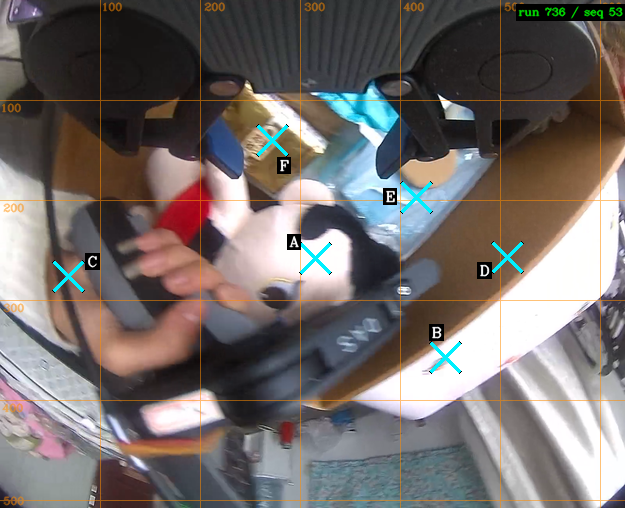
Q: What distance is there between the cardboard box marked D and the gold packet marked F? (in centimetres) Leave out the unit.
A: 18.2
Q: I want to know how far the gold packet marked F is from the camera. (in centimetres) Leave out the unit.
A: 17.7
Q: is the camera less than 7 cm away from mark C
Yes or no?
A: No.
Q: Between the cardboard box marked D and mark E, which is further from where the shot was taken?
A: mark E
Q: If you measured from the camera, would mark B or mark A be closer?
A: mark A
